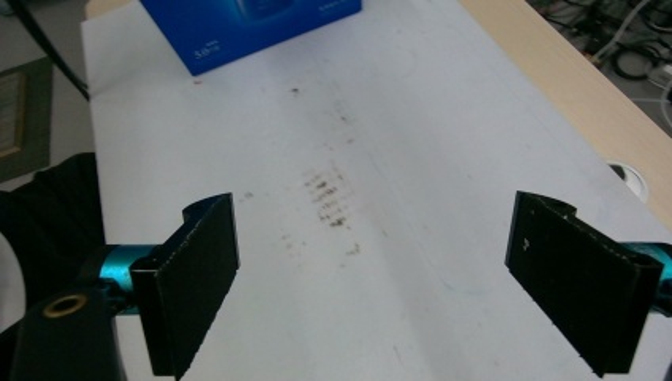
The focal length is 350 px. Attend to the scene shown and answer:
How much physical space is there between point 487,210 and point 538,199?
0.860ft

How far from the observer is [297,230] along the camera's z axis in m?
0.35

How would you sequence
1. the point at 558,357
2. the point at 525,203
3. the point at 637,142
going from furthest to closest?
the point at 637,142
the point at 558,357
the point at 525,203

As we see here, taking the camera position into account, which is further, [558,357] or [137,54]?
[137,54]

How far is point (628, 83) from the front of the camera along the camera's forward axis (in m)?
1.09

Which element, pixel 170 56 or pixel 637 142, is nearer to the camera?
pixel 637 142

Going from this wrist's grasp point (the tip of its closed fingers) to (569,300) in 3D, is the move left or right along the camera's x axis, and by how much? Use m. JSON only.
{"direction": "right", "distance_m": 0.045}

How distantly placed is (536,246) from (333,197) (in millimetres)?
274

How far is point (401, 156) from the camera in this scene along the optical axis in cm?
36.8

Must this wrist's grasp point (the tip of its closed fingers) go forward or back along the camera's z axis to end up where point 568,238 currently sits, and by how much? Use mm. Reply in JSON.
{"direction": "back", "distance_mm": 35}

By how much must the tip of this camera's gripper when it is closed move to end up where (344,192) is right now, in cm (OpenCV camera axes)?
(0.1, -0.4, 24.6)

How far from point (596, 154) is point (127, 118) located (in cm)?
54.0

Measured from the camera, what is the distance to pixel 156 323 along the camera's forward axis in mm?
65

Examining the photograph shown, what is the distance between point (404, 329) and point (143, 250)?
26.9 centimetres

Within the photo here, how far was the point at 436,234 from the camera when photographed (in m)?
0.33

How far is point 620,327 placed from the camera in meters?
0.07

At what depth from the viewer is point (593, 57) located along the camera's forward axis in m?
1.13

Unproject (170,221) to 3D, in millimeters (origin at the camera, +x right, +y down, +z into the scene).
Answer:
(-178, 34, 371)

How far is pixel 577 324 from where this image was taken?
7.6 cm

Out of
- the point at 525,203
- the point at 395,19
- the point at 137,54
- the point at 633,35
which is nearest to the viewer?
the point at 525,203

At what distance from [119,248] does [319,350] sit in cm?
26.0

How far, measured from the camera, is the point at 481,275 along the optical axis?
0.31 metres

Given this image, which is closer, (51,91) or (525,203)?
(525,203)

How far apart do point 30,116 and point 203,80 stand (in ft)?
5.54

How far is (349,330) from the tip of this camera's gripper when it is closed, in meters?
0.23

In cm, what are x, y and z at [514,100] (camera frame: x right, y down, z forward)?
(19.8, -9.8, 37.9)

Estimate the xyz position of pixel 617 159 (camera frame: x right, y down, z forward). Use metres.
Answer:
(0.295, -0.032, 0.358)
